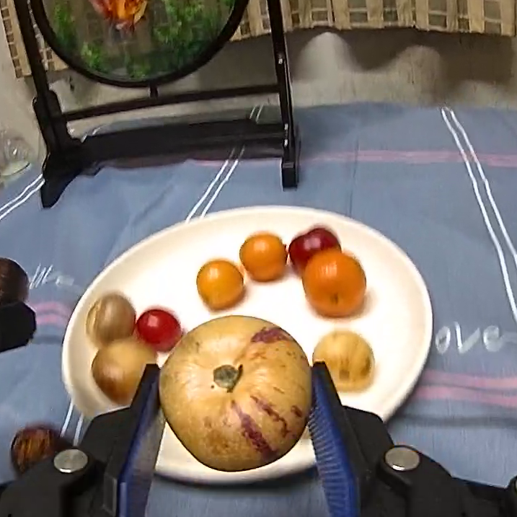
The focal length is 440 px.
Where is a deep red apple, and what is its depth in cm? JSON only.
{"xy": [318, 237], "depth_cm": 33.3}
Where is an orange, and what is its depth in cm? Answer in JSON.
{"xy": [334, 276], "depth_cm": 29.5}
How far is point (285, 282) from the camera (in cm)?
35.5
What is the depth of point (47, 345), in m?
0.33
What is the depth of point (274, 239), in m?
0.35
